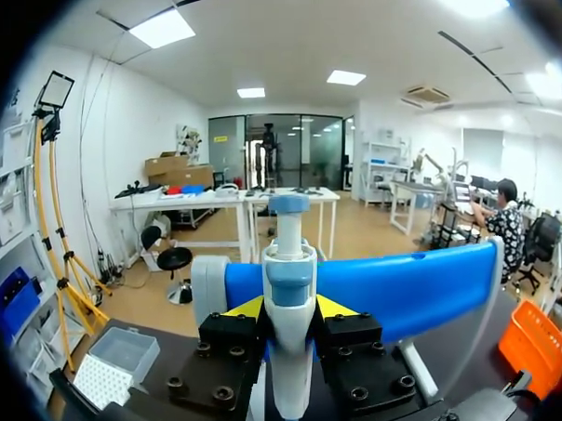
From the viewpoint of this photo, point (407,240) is 2.4m away.
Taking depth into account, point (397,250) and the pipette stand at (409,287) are 2.5m apart.
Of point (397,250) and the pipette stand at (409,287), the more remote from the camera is point (397,250).
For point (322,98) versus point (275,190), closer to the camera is point (275,190).
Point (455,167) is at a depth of 2.0m.
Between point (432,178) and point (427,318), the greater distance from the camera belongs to point (432,178).
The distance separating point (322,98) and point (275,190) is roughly 3.9m.
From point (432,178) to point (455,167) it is 0.8m.
